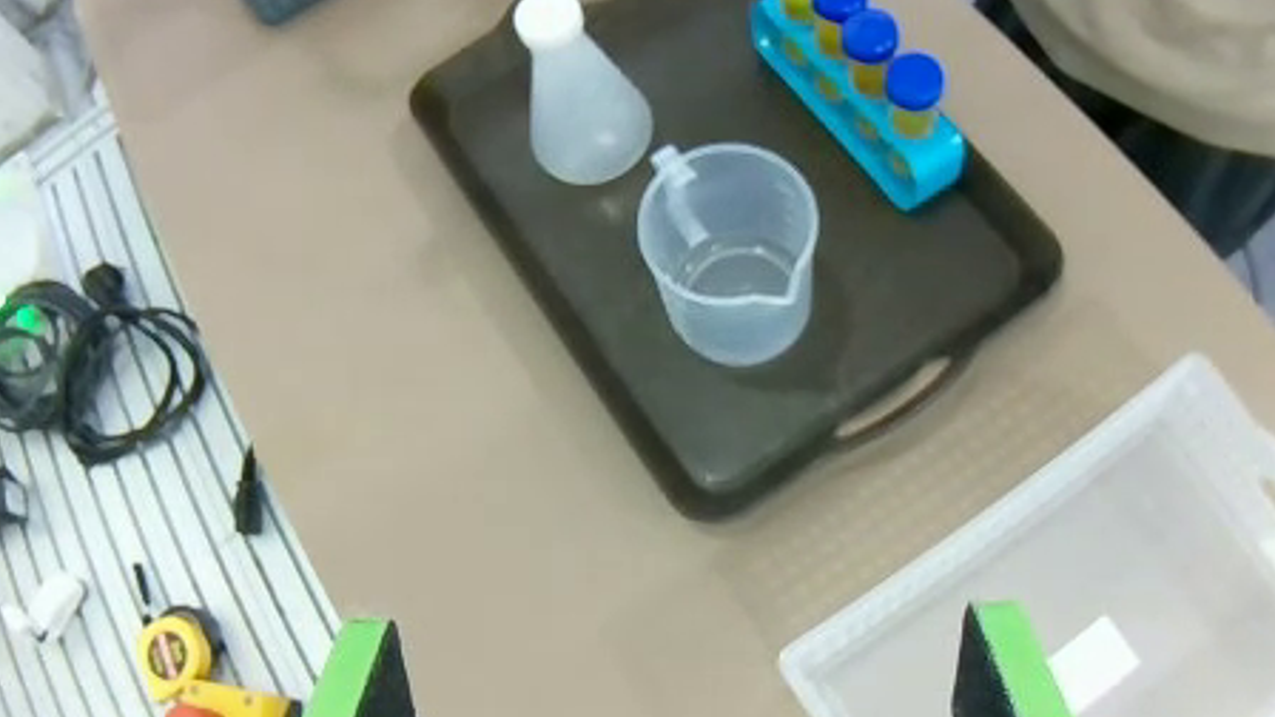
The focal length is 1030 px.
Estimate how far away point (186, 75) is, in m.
0.796
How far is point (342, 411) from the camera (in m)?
0.662
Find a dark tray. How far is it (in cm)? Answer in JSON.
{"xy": [914, 285], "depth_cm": 63.6}
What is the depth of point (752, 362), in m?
0.604
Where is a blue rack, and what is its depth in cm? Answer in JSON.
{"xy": [909, 166], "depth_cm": 60.9}
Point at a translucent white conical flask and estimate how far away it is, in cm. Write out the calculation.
Pixel: (593, 120)
Endpoints: (532, 91), (628, 77)
Apparent size = √((628 - 532)² + (91 - 77)²) = 97 px
True size ≈ 6.2 cm
Distance from the camera = focal length · true size / apparent size = 1030 · 6.2 / 97 = 65.8 cm
